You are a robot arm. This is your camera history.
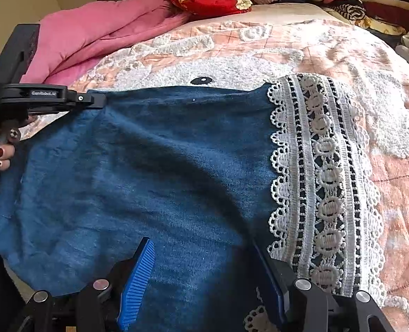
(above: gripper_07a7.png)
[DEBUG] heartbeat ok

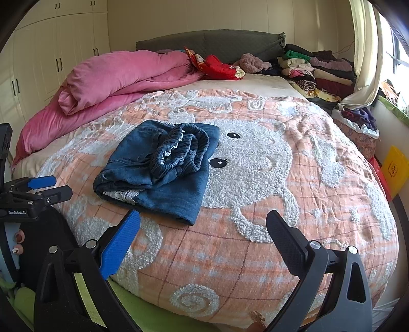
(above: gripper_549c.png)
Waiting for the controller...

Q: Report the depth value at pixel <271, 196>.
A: Approximately 218mm
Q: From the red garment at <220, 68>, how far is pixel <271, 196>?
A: Approximately 1056mm
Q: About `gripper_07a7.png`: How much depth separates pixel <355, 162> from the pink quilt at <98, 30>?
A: Approximately 487mm
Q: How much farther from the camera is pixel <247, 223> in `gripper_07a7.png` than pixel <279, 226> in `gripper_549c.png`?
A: 26mm
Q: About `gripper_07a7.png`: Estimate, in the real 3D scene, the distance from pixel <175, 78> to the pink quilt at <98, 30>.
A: Approximately 583mm
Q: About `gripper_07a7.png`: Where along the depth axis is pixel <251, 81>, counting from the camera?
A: Approximately 232mm
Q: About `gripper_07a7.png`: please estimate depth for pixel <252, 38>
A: Approximately 385mm
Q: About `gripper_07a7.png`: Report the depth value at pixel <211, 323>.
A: Approximately 83mm
